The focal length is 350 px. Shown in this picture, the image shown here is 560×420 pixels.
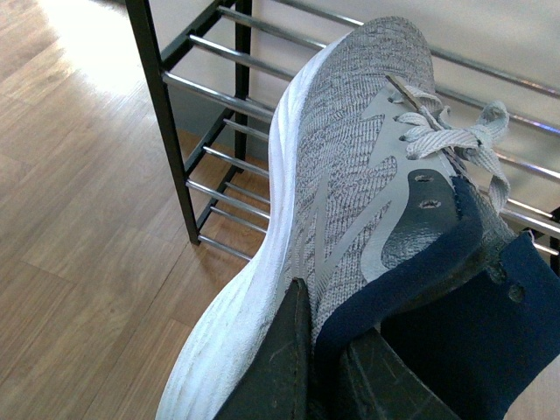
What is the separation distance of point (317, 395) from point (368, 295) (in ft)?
0.089

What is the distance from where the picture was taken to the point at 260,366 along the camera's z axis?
64 millimetres

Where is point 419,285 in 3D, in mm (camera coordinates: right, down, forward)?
(29, 15, 72)

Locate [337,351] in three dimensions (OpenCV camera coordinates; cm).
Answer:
(1.1, 2.7, 6.9)

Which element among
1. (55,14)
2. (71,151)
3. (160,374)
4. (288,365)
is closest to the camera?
(288,365)

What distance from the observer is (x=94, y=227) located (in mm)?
687

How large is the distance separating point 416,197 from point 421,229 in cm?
1.2

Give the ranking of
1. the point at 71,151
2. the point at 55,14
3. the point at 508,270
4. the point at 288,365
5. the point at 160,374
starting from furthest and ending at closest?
the point at 55,14 > the point at 71,151 > the point at 160,374 > the point at 508,270 > the point at 288,365

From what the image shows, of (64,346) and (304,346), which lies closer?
(304,346)

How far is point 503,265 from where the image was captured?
4.01 inches

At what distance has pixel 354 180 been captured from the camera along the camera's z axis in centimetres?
10.3

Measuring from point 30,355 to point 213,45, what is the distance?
22.45 inches

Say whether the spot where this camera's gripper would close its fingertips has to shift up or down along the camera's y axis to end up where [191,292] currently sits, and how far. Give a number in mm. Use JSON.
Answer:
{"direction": "down", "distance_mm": 123}

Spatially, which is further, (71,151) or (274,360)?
(71,151)

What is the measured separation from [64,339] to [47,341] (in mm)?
26

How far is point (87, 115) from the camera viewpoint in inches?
32.58

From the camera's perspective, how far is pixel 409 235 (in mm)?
82

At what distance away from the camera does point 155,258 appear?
67.0cm

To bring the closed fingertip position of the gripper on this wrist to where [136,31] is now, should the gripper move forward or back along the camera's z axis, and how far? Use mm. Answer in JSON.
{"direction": "forward", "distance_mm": 205}

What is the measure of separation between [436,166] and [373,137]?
23 millimetres

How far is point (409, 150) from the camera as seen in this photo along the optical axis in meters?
0.107

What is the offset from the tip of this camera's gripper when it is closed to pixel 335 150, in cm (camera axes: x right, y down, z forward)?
(1.1, -4.4, 2.0)

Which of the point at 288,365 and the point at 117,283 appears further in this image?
the point at 117,283

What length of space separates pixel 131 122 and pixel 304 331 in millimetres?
873

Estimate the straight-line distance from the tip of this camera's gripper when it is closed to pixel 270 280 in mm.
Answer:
24

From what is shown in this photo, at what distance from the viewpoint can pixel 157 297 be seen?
25.02 inches

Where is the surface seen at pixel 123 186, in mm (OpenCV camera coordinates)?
(-330, -60, 738)
